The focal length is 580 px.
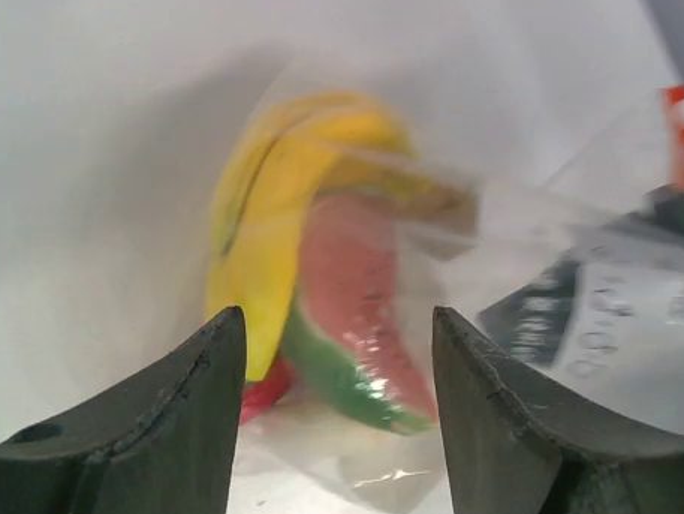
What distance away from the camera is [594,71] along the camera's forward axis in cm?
49.8

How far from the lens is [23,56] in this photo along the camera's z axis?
0.267 metres

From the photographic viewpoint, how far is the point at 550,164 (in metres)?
0.443

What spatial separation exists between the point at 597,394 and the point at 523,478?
0.559ft

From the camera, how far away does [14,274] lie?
0.819 ft

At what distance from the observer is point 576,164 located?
46.0 centimetres

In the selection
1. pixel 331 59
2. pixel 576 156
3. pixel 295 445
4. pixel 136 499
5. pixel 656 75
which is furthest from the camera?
pixel 656 75

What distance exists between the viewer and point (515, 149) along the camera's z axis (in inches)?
16.77

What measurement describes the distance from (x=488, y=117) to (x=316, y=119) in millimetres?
202

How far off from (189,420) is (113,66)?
0.243m

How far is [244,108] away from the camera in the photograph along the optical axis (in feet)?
1.050

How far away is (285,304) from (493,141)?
248mm

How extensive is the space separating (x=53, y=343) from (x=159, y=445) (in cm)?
20.0

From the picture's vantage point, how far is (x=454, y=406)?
121 mm

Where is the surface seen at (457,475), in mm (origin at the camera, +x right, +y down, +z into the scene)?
(23, 44, 119)

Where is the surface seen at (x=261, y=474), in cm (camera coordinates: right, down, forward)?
(-4.0, 10.7, 28.9)

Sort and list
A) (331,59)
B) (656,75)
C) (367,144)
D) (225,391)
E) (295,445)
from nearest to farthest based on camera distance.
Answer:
(225,391) → (367,144) → (295,445) → (331,59) → (656,75)

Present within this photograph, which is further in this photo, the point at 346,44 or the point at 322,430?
the point at 346,44

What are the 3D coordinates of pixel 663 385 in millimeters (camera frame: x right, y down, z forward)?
(123, 49, 220)

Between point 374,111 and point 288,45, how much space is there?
100mm

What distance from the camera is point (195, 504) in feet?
0.324

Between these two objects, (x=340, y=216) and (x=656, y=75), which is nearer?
(x=340, y=216)

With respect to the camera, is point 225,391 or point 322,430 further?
point 322,430
